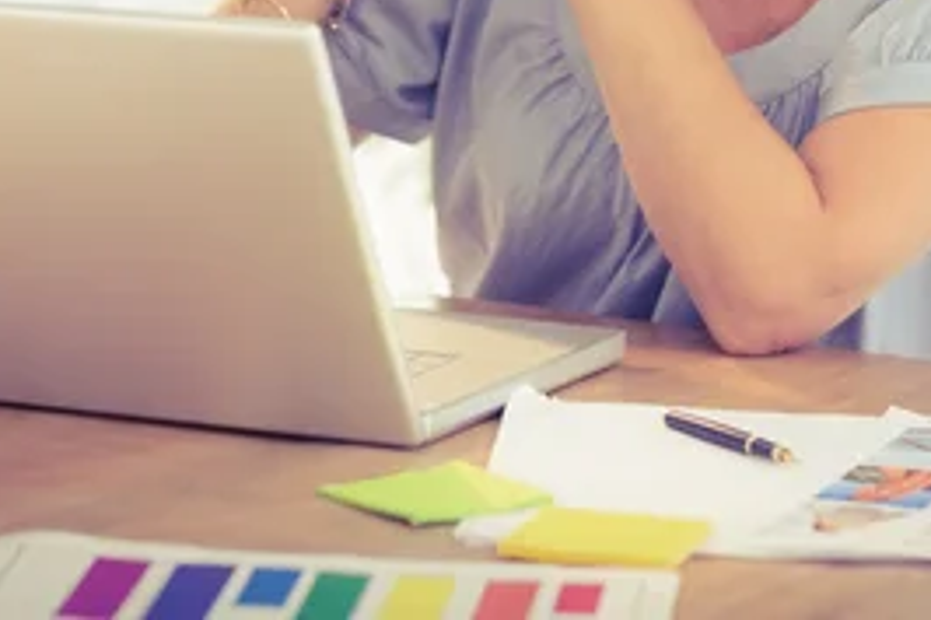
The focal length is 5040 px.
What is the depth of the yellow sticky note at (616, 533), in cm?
179.6
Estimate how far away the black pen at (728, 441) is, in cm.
191.0
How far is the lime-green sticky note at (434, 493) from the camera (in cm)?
184.9
